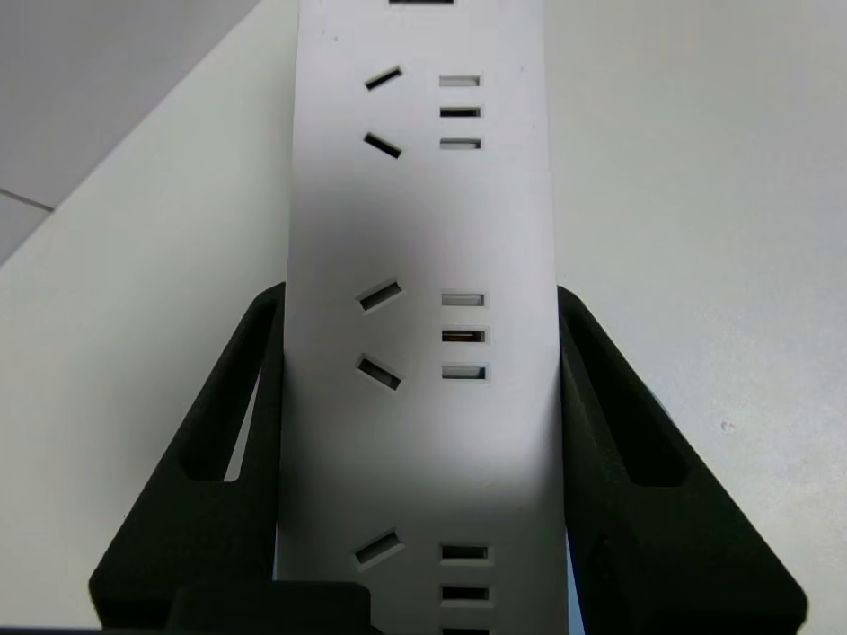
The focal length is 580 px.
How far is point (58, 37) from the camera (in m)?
0.288
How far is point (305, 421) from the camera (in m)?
0.109
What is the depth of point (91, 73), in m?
0.316
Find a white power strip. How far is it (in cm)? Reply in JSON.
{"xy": [420, 506], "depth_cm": 10.5}
